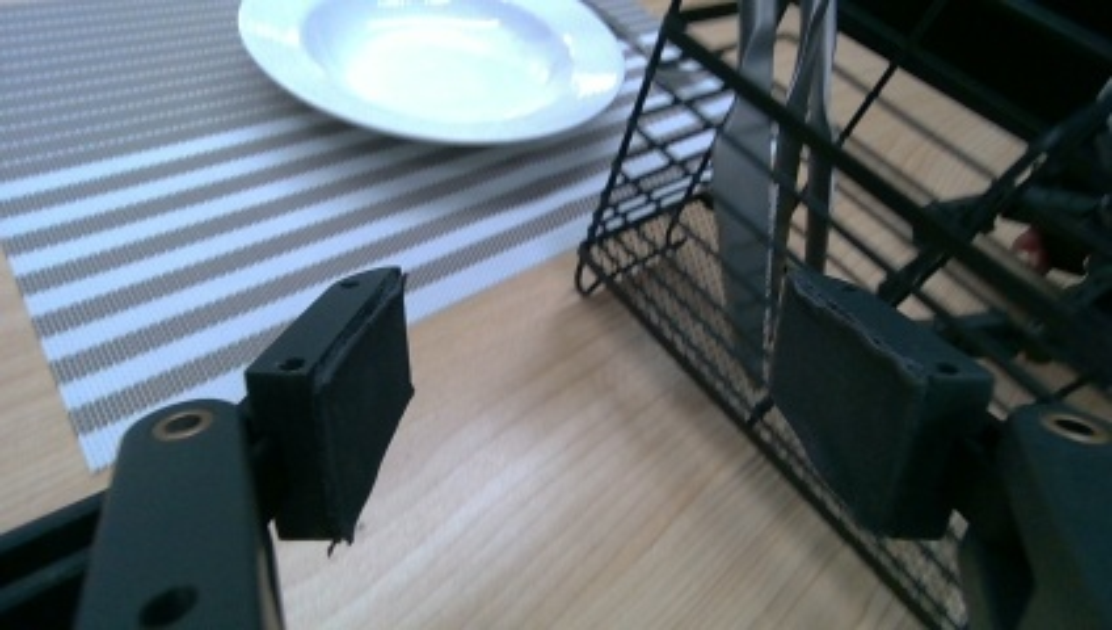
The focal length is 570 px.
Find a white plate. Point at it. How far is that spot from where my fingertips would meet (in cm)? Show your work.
Where the fingertips would meet: at (580, 290), depth ≈ 10.8 cm
White plate: at (441, 72), depth ≈ 34.4 cm
Forward = object depth - fingertip depth = 34.4 - 10.8 = 23.6 cm
Right of the fingertips ≈ -7.4 cm
Down from the fingertips ≈ -14.3 cm
Total distance = √(forward² + right² + down²) = √(23.6² + (-7.4)² + (-14.3)²) = 28.6 cm
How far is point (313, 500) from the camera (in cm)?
7.6
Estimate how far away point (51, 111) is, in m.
0.271
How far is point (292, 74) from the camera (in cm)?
27.1
